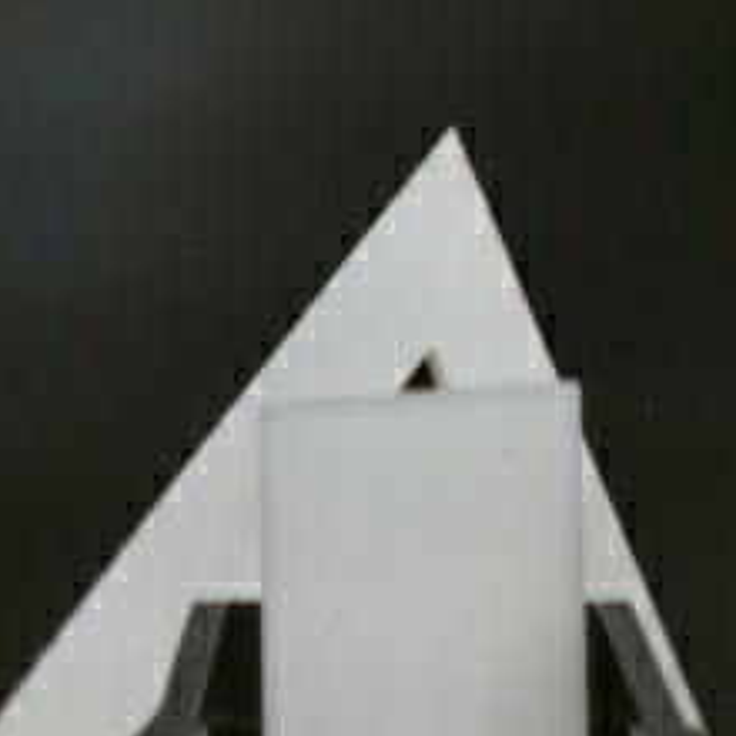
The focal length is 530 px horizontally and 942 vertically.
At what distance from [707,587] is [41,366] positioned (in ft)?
0.623

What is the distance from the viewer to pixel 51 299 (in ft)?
0.476

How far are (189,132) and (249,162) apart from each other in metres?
0.017

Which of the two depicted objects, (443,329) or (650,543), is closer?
(443,329)

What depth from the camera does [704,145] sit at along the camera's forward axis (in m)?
0.151

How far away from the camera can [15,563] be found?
146mm

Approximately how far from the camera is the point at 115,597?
0.117 meters

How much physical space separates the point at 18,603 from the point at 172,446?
0.158ft

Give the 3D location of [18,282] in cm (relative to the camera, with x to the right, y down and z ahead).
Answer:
(-9.5, -1.3, 14.5)

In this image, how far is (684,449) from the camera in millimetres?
151

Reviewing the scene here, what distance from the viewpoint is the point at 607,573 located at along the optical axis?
12.0 centimetres

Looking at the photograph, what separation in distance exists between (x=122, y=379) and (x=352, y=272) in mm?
71

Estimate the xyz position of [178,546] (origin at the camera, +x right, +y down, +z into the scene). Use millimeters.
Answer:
(-41, 22, 117)

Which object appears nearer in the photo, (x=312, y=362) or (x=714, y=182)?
(x=312, y=362)

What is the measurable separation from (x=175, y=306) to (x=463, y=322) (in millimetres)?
79

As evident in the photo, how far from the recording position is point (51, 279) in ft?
0.476

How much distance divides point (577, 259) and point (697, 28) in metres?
0.051

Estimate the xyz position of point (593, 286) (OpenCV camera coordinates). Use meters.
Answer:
(0.064, -0.013, 0.150)

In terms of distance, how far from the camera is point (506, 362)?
0.119 metres

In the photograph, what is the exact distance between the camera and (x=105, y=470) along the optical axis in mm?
146
